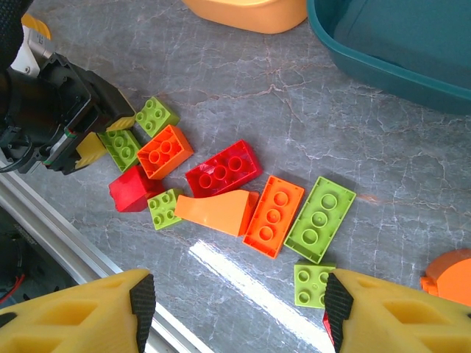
Suppose the image is cut down the middle and the two halves trade places. Would the lime green lego at (324, 209) then sit in the right-hand half?
1: no
2: yes
1: no
Mirror the photo across its vertical centre line. From the lime green lego at (324, 209), which way is the red lego at (234, 165) now, left or right?
1: right
2: left
1: right
